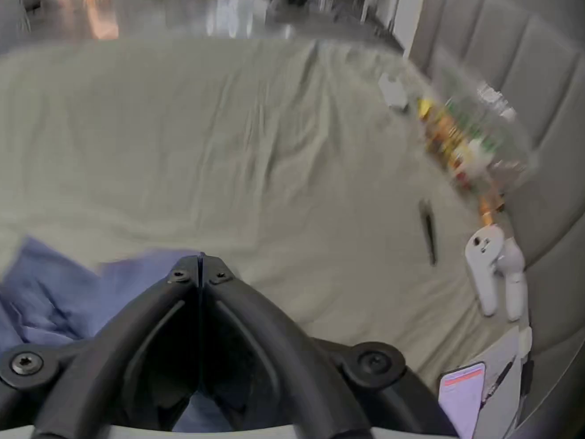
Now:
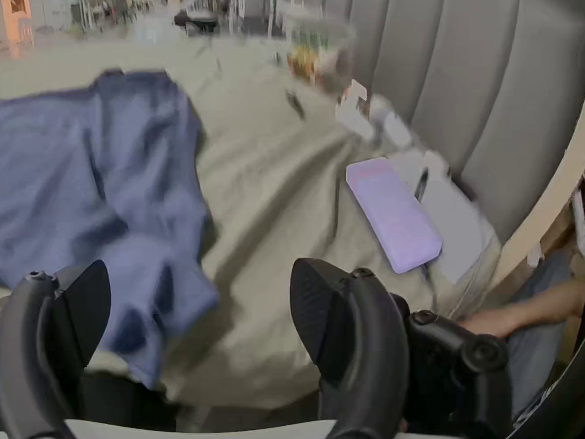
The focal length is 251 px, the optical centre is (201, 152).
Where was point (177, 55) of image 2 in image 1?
[276, 75]
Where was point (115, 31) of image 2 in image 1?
out of view
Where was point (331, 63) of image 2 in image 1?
[484, 167]
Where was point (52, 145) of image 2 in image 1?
[90, 268]
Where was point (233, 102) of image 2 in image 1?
[355, 217]
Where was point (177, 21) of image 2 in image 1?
out of view
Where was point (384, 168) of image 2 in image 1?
out of view
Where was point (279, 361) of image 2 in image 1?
out of view
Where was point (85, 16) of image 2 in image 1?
out of view
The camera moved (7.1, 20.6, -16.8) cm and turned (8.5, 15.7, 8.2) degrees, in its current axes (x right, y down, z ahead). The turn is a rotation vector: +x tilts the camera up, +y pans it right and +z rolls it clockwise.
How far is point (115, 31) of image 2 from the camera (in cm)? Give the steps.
Same point in image 1: out of view, so can't triangulate
Depth by eye ≈ 451.5 cm
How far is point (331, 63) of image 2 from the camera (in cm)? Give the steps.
Same point in image 1: (484, 167)
Lens distortion: too large to triangulate
Depth by eye ≈ 49.3 cm
